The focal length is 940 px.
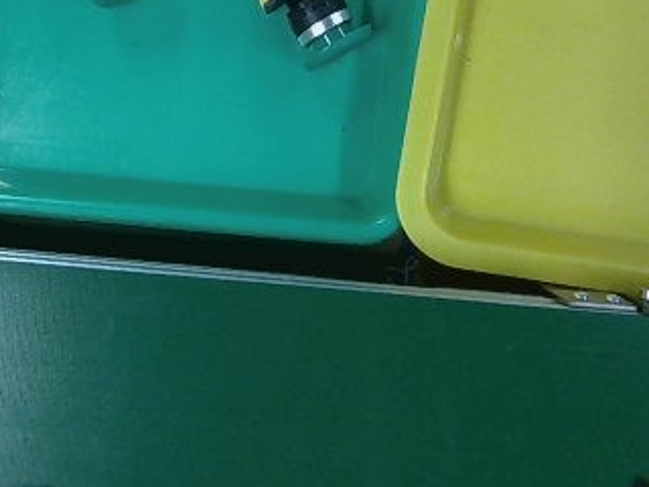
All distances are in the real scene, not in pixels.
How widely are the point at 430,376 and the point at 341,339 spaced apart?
4.3cm

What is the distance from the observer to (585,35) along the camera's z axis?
0.48 m

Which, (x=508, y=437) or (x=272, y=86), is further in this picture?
(x=272, y=86)

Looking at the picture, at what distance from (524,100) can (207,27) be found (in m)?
0.17

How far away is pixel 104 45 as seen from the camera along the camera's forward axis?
0.47 metres

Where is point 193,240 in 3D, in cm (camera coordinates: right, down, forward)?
(-6.7, -0.2, 48.4)

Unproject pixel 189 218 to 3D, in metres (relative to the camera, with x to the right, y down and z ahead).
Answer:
(-0.066, -0.012, 0.461)

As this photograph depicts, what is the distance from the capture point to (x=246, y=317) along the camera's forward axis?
16.64 inches

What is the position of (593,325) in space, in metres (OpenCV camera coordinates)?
(0.119, 0.036, 0.432)

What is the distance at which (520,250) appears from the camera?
46.9 cm

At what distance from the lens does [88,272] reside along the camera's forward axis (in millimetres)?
416

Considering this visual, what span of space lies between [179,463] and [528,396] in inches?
6.26

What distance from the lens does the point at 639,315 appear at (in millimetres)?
434

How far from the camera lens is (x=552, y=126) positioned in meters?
0.49

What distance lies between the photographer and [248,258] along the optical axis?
488 mm

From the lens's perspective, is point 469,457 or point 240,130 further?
point 240,130

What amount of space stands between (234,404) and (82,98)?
173 mm

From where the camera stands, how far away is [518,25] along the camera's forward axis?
480 millimetres

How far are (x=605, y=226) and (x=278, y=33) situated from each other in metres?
0.20

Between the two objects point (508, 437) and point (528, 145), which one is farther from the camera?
point (528, 145)

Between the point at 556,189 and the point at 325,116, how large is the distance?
12.5 cm
